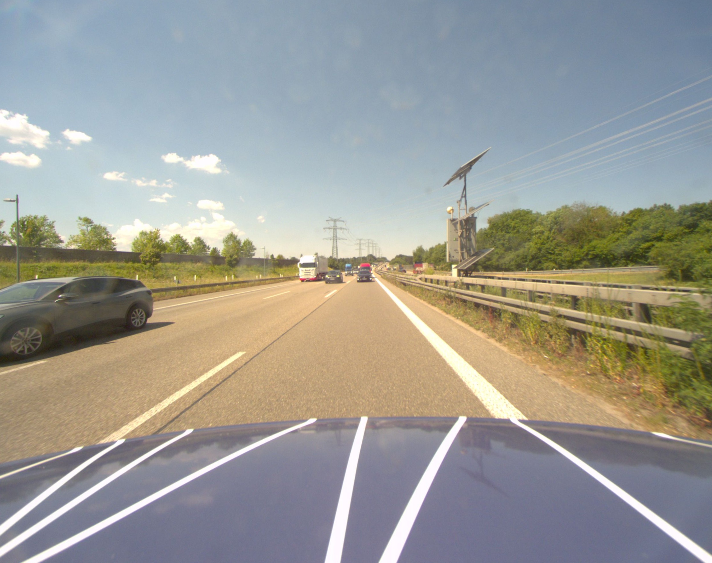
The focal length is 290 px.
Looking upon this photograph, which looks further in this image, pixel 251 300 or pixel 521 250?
pixel 521 250

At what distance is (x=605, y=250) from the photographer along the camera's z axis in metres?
48.6

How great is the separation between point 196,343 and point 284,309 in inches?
222

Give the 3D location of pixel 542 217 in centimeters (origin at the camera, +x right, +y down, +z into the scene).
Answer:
(4709, -1609, 7133)

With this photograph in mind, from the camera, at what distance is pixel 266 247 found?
54.0 metres

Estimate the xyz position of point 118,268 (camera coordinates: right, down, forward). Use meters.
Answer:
(-33.39, -1.94, 41.99)

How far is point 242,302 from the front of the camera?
16.6m

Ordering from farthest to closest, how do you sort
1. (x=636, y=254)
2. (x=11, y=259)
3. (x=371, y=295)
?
(x=636, y=254) → (x=11, y=259) → (x=371, y=295)

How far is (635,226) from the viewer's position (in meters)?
46.5

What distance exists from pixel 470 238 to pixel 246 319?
10.4 m

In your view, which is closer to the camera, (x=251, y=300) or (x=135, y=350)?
(x=135, y=350)

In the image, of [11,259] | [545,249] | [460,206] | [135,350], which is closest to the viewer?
[135,350]

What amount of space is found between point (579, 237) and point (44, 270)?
8044 cm

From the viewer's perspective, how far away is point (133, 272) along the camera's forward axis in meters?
43.1

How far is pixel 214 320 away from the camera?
10.6 m

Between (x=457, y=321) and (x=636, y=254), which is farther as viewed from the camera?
(x=636, y=254)

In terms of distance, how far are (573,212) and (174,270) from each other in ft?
245

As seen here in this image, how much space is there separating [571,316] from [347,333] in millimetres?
5114

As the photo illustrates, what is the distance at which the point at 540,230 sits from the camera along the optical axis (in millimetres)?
67773

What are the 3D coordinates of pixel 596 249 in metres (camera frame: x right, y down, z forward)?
(43.89, -5.79, 51.58)

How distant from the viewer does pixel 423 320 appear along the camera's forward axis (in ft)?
30.2

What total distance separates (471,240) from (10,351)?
48.3 feet

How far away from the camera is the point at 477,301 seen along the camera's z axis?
872 cm
